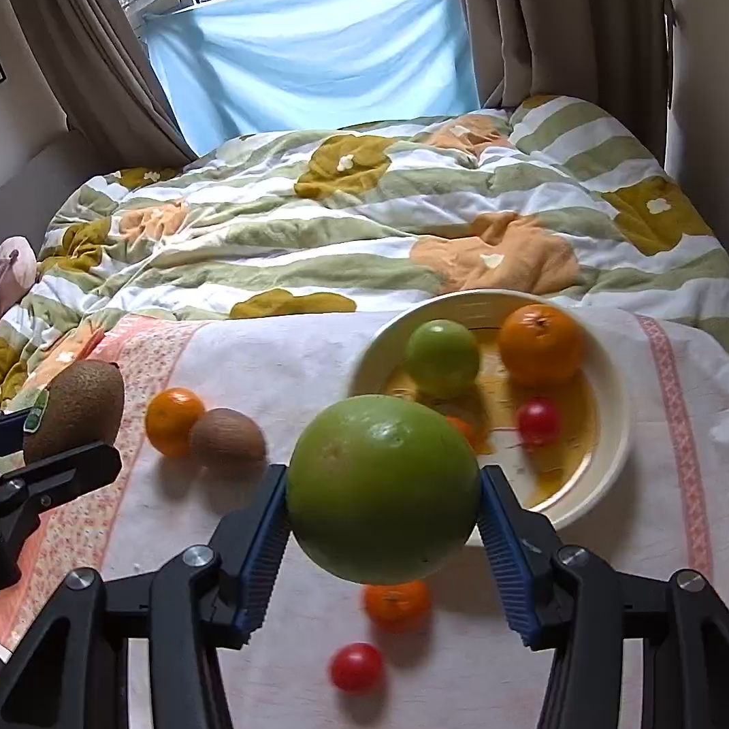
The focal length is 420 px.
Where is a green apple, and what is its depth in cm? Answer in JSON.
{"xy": [383, 482], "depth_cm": 8.9}
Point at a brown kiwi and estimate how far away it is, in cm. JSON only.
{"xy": [84, 406], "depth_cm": 13.1}
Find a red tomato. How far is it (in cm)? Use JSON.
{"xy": [357, 667], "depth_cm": 18.5}
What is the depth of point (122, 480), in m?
0.319
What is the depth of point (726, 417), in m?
0.228
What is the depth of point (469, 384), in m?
0.280
